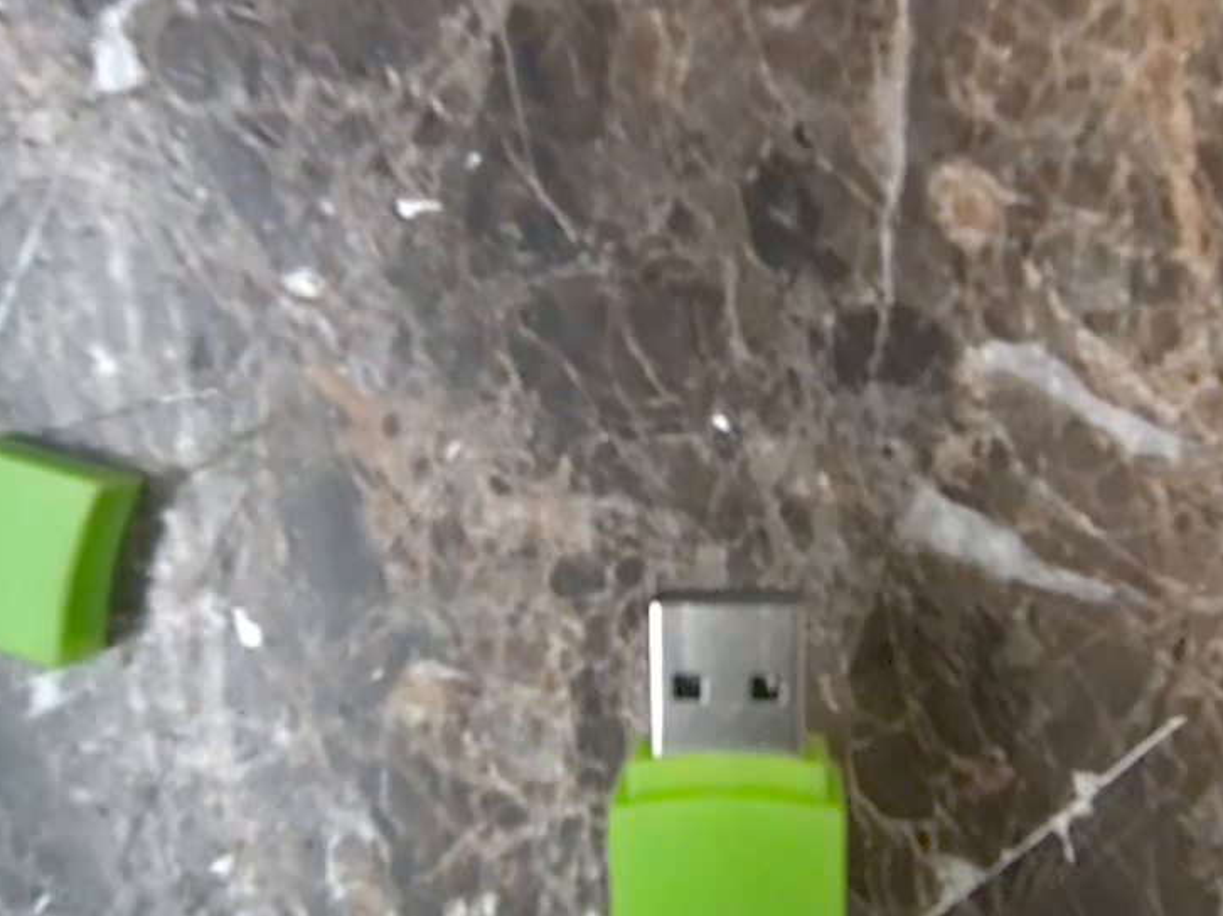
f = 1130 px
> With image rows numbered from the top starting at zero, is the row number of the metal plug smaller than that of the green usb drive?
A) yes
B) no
A
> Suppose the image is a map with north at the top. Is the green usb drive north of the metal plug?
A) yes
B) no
B
